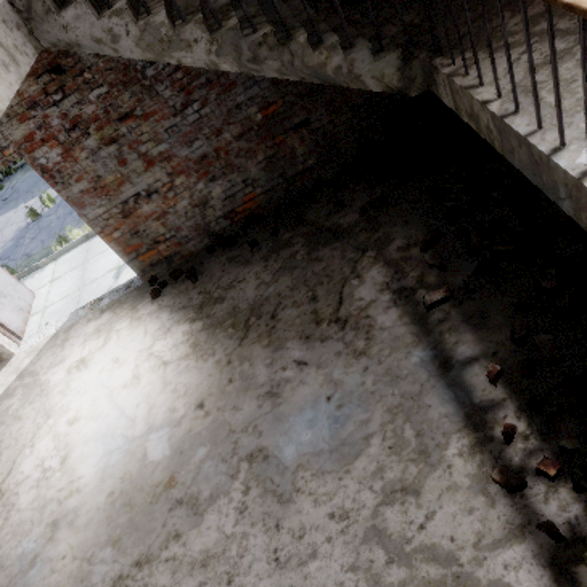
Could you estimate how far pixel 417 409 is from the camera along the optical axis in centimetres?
419

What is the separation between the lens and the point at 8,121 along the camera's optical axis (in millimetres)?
6270

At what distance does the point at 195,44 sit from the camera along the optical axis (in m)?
3.89

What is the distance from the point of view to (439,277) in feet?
16.7

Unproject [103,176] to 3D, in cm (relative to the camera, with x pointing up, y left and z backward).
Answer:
(142, 235, -681)

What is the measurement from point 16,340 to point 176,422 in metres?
4.28

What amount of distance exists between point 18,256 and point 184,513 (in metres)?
12.3

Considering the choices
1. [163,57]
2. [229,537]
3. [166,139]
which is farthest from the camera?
[166,139]

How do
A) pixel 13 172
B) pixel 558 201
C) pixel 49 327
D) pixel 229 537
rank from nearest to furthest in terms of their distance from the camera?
pixel 558 201
pixel 229 537
pixel 49 327
pixel 13 172

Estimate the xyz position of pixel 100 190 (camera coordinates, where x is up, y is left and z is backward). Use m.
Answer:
(1.26, 2.43, -6.91)

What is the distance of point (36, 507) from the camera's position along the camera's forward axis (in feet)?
18.4

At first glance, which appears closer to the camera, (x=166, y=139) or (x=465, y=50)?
(x=465, y=50)

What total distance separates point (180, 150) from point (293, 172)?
1.48 m

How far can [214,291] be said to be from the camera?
6.81 m

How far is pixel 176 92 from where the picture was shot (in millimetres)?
6374

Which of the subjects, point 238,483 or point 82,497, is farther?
point 82,497

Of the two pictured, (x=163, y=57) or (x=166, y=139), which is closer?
(x=163, y=57)

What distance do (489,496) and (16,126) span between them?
20.6 feet

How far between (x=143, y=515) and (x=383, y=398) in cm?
255

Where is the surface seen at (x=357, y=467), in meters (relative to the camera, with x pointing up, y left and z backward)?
(-1.44, -0.54, -4.08)

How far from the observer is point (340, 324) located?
532 cm

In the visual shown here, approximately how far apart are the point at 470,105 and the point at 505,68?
0.31 m

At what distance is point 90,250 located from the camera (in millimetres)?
12676
